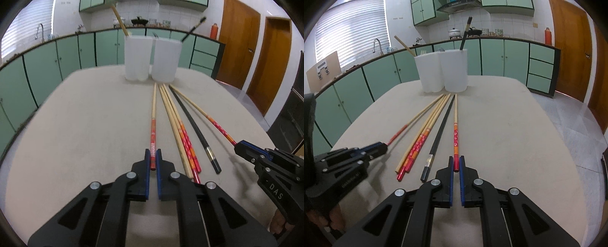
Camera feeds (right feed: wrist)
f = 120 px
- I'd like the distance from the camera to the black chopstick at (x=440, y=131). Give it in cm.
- It's 19.8 cm away.
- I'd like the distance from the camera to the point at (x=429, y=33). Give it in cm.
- It's 209.1 cm away.
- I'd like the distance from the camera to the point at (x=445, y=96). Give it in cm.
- It's 31.3 cm away.
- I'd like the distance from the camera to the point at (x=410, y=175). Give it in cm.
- It's 13.9 cm away.
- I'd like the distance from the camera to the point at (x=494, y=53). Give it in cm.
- It's 139.3 cm away.
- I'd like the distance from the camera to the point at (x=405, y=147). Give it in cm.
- It's 18.0 cm away.
